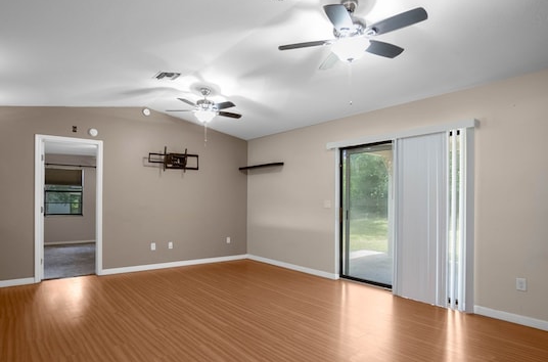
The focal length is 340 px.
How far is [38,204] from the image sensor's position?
4.91m

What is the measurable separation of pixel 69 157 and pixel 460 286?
387 inches

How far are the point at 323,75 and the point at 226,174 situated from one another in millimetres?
3520

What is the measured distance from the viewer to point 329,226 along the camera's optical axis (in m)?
5.54

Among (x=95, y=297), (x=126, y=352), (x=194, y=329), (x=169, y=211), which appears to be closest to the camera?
(x=126, y=352)

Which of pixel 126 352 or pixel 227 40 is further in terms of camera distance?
pixel 227 40

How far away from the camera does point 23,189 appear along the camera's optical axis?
4816 mm

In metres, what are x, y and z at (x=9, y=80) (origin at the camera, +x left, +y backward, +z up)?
(2.93, -3.70, 1.11)

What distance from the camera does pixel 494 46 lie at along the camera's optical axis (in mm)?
3172

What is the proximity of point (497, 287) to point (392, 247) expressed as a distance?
4.43 ft

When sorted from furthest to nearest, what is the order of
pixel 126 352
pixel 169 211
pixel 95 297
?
pixel 169 211, pixel 95 297, pixel 126 352

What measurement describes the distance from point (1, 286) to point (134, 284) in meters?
1.80

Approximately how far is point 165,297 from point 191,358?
1807 millimetres

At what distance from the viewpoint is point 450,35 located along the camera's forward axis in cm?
304

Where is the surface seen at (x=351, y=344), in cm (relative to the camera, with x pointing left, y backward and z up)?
(-67, -294, -143)

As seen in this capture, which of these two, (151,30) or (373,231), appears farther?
(373,231)

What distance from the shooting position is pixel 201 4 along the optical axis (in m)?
2.61

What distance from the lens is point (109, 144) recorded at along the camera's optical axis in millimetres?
5623

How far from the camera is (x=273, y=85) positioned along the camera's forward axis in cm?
443

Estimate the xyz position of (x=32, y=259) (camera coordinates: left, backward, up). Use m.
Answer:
(3.56, -4.83, -1.15)

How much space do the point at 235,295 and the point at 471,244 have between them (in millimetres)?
2891

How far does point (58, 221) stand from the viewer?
9.11 m
